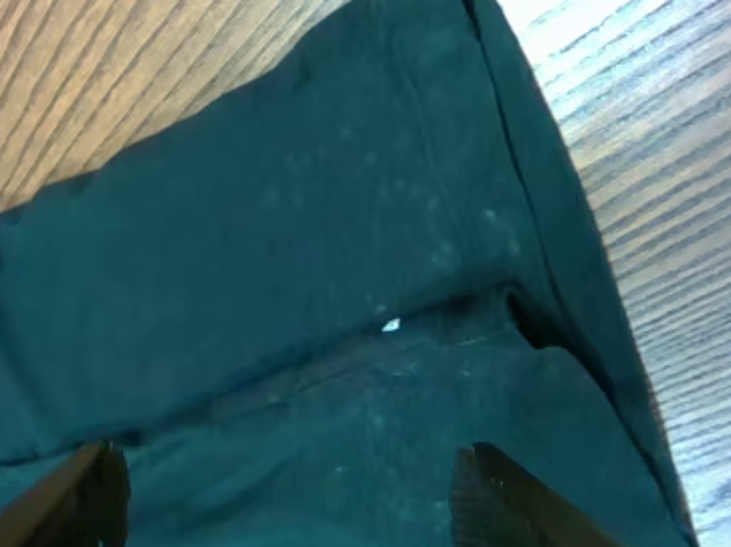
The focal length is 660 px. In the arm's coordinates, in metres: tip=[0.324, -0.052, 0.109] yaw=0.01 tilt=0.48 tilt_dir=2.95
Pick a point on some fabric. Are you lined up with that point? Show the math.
Fabric: at (299, 301)
Spot straight below the gripper: (470, 237)
Error right in the picture ~ -0.056 m
Error up in the picture ~ -0.032 m
Picture right, in the arm's axes = (cos(yaw), sin(yaw)) = (cos(0.01), sin(0.01)) = (1.000, 0.010)
Picture up, in the arm's axes = (-sin(yaw), cos(yaw)) = (-0.010, 1.000)
Move = error right * picture right + error up * picture up = -0.056 * (1.000, 0.010) + (-0.032) * (-0.010, 1.000) = (-0.056, -0.033) m
New position = tip + move = (0.324, -0.052) + (-0.056, -0.033) = (0.268, -0.085) m
Length of the move = sqrt((-0.056)**2 + (-0.033)**2) = 0.065 m
Lined up (within 0.02 m)? 0.065 >= 0.02, so no
